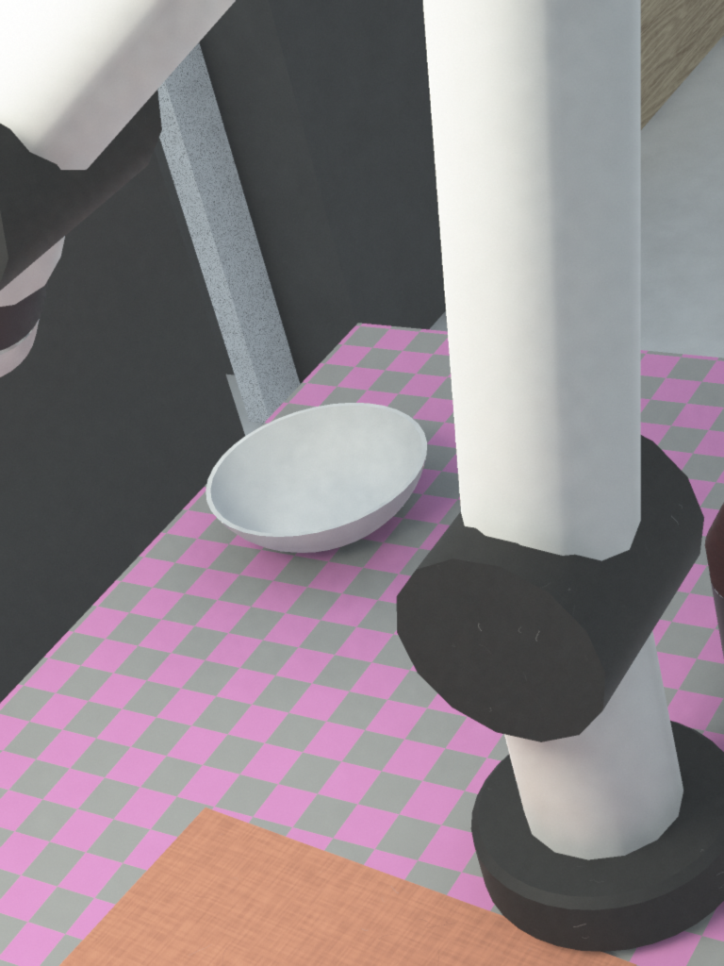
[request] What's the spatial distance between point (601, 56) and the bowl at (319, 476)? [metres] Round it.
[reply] about 0.62m
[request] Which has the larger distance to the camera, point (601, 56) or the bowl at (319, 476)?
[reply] the bowl at (319, 476)
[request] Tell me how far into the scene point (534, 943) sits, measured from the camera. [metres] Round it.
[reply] about 0.89m
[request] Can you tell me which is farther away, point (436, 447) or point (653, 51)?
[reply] point (653, 51)
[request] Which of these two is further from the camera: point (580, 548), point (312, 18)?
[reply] point (312, 18)
